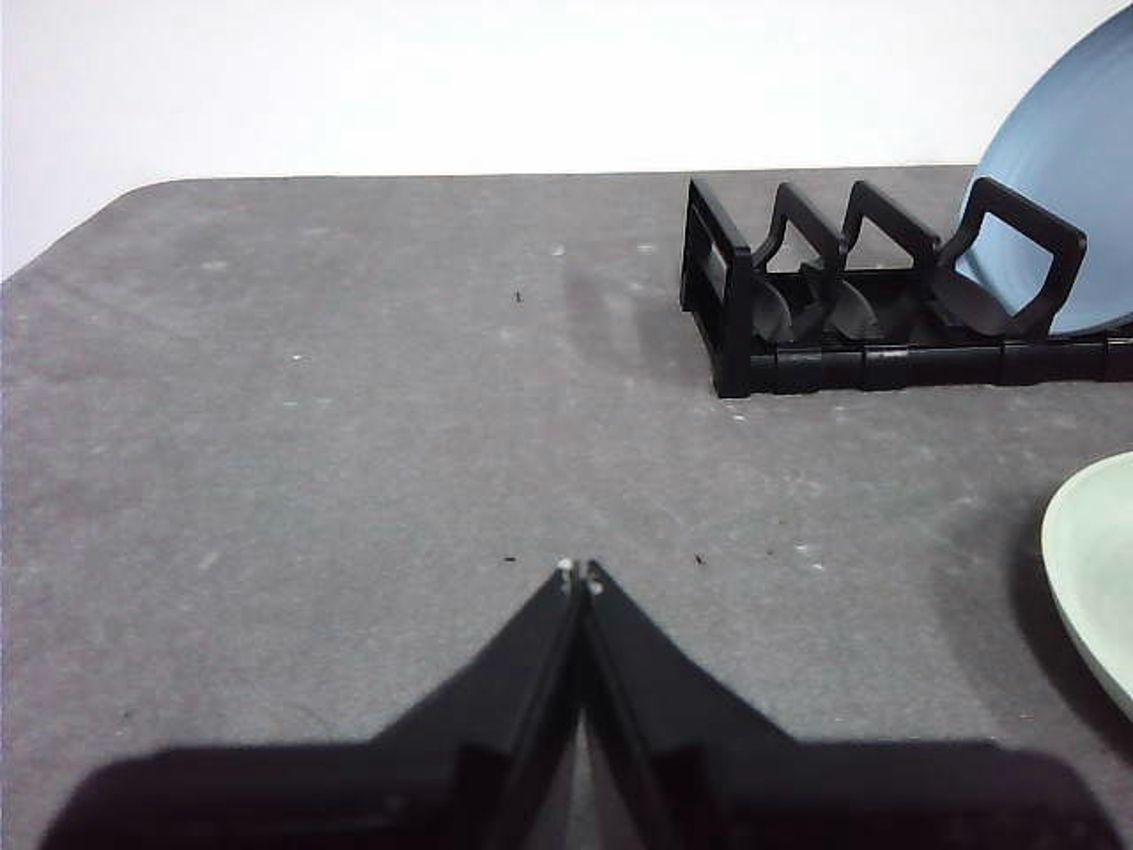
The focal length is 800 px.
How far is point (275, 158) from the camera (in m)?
0.730
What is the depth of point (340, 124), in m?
0.720
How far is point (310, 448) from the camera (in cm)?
36.9
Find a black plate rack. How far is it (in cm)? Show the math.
Pixel: (824, 326)
Endpoints: (682, 289), (1071, 285)
Size in pixels = √((1071 − 682)² + (289 − 285)²) = 389 px
Actual size ≈ 20.3 cm
Distance = focal length × actual size ÷ size in pixels = 800 × 20.3 ÷ 389 = 41.7 cm
